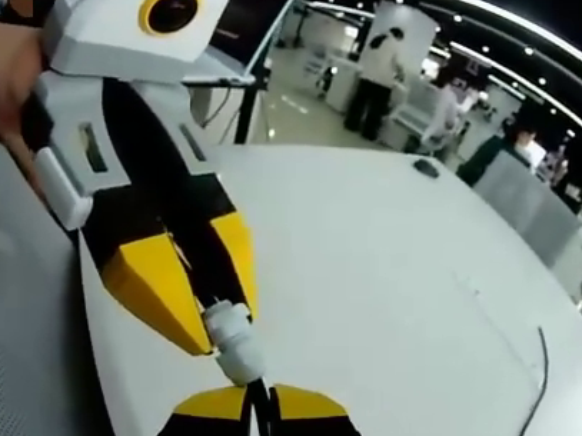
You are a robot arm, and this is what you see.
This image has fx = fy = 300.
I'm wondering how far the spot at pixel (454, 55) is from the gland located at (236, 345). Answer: 154.0 in
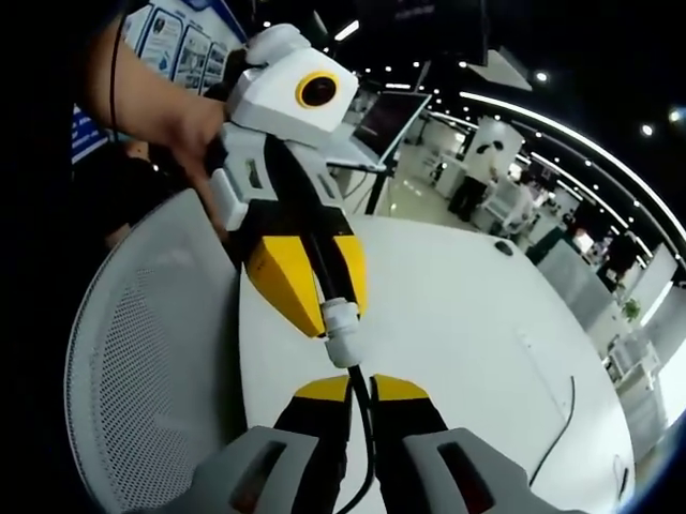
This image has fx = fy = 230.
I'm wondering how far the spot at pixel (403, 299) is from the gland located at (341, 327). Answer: 13.3 in
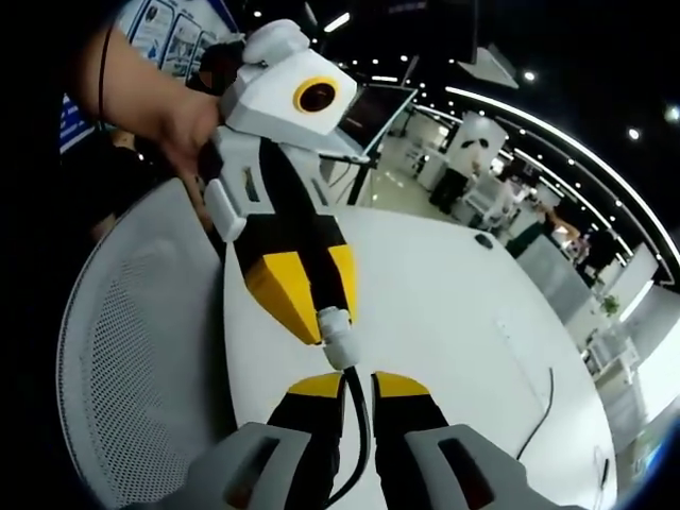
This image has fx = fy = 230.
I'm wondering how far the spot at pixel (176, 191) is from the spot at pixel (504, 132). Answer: 233.5 in
